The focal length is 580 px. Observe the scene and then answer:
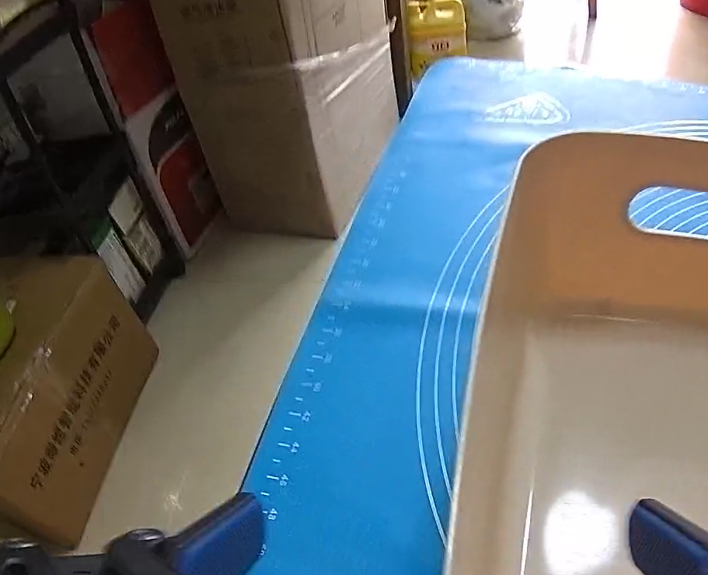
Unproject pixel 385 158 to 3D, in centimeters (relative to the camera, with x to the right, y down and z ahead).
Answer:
(2.3, -10.6, 46.9)

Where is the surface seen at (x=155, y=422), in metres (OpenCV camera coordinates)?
(-0.329, 0.208, 0.893)

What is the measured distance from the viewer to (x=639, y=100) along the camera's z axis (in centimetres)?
48.0

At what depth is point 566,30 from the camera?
1.663 meters

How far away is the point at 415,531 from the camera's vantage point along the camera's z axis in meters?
0.258

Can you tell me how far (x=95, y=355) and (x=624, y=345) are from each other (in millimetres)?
761

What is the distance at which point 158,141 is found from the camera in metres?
0.991

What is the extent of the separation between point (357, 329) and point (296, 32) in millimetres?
631

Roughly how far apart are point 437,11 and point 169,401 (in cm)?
108.7

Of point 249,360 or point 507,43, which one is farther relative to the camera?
point 507,43

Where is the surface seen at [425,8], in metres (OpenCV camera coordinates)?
(0.152, -0.703, 1.333)

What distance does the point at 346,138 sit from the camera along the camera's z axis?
41.46 inches

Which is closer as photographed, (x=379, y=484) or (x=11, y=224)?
(x=379, y=484)

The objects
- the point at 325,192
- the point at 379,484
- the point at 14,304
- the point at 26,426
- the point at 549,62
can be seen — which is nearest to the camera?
the point at 379,484

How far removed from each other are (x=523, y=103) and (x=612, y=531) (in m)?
0.389

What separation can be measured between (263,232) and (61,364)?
0.520 m

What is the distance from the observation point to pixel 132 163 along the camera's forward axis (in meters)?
0.954

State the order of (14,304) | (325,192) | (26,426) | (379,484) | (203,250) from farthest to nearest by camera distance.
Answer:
(203,250) > (325,192) > (14,304) > (26,426) > (379,484)

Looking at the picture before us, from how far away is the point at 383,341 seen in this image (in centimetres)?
34.0

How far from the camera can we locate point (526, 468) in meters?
0.263

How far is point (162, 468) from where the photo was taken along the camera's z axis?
32.69 inches

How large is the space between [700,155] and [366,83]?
3.008 ft

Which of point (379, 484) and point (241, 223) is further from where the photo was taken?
point (241, 223)
